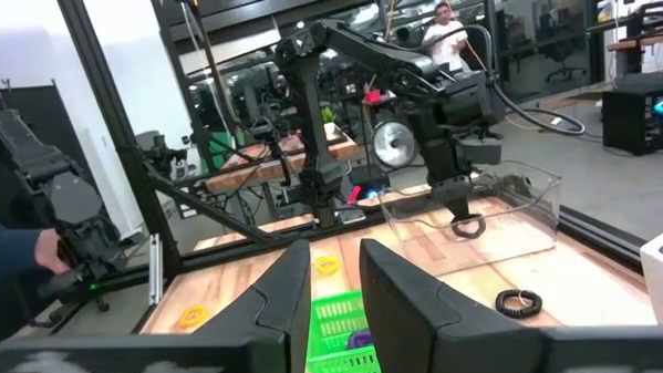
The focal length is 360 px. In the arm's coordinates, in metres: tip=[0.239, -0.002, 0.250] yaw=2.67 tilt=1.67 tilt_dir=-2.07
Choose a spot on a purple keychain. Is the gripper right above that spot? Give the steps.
Purple keychain: pixel (359, 339)
Where the gripper would land: below the image
Gap right in the image: about -0.016 m
Gap up in the image: about 0.276 m
Image right, in the arm's axes = (cos(yaw), sin(yaw)) = (cos(2.67), sin(2.67)) = (-0.891, 0.454)
Image up, in the arm's axes = (-sin(yaw), cos(yaw)) = (-0.454, -0.891)
Move = gap right * image right + gap up * image up = -0.016 * (-0.891, 0.454) + 0.276 * (-0.454, -0.891) = (-0.111, -0.253) m
New position = tip + move = (0.239, -0.002) + (-0.111, -0.253) = (0.128, -0.255) m
Distance to move = sqrt((-0.111)^2 + (-0.253)^2) = 0.276 m
Lined up (within 0.02 m)? 0.276 >= 0.02, so no
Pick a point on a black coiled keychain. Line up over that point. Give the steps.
Black coiled keychain: pixel (524, 313)
Where the gripper would land: below the image
Gap right in the image: about 0.180 m
Gap up in the image: about 0.272 m
Image right, in the arm's axes = (cos(yaw), sin(yaw)) = (cos(2.67), sin(2.67)) = (-0.891, 0.454)
Image up, in the arm's axes = (-sin(yaw), cos(yaw)) = (-0.454, -0.891)
Move = gap right * image right + gap up * image up = 0.180 * (-0.891, 0.454) + 0.272 * (-0.454, -0.891) = (-0.284, -0.161) m
New position = tip + move = (0.239, -0.002) + (-0.284, -0.161) = (-0.045, -0.163) m
Distance to move = sqrt((-0.284)^2 + (-0.161)^2) = 0.326 m
Already lined up (within 0.02 m)? 0.326 >= 0.02, so no
